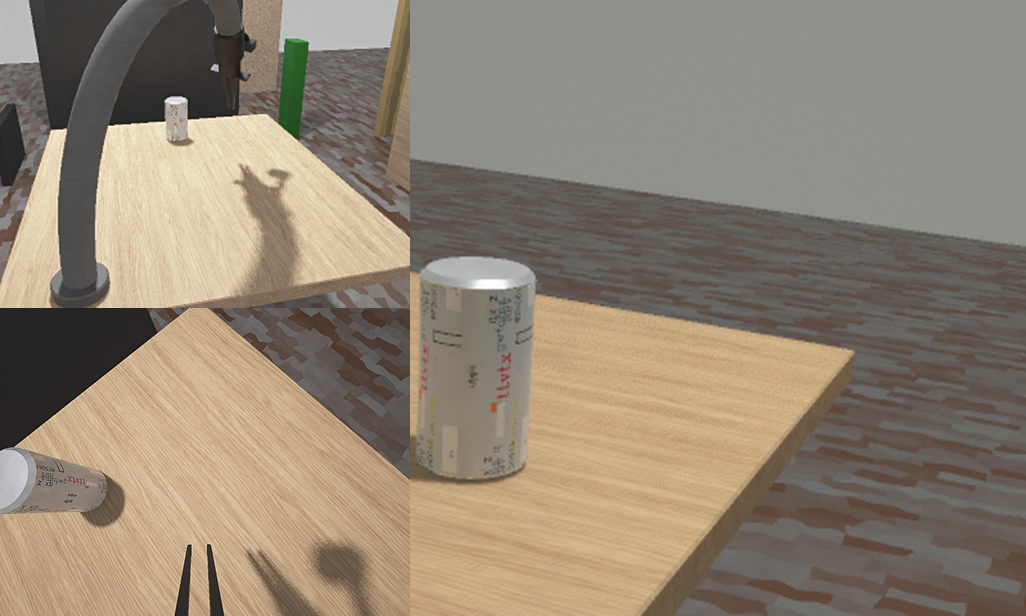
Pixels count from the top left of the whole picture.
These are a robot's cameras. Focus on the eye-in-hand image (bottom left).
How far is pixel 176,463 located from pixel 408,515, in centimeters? It's about 30.4 centimeters.
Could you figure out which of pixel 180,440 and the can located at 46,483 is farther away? Pixel 180,440 is deeper.
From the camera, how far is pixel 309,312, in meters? It's roughly 1.027 meters from the lens.
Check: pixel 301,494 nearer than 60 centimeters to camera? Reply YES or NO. YES
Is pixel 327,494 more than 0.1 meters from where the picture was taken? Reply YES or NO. YES
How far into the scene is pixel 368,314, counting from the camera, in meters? About 0.978 meters from the camera.
